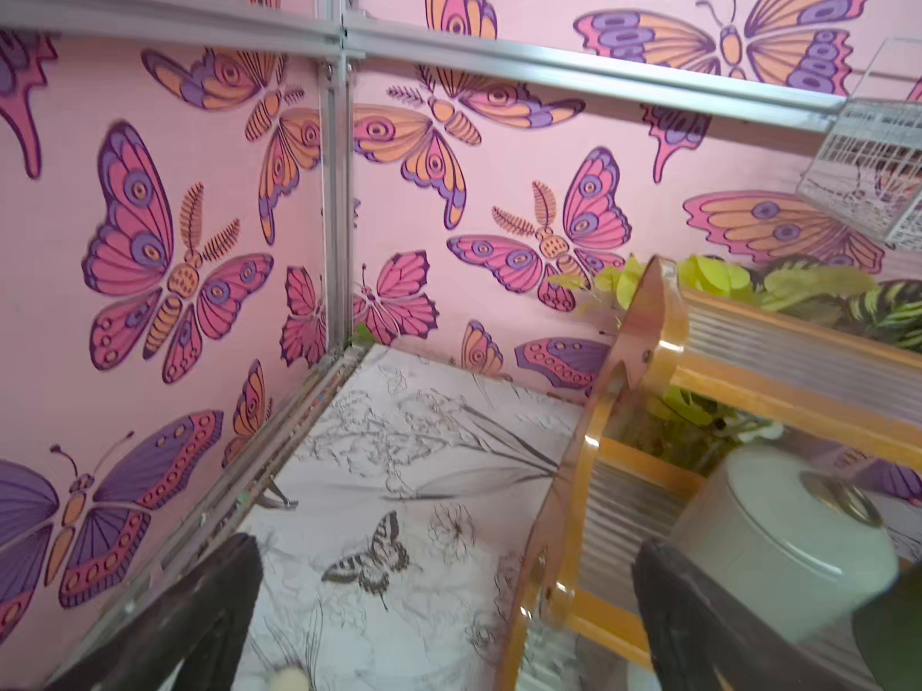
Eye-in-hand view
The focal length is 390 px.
Query: Along the approach axis only, how far from the fingertips to the cream canister at <783, 538> (inches)? Roughly is fine.
Result: Roughly 2 inches.
Query: am i left of the cream canister at <783, 538>
Result: Yes
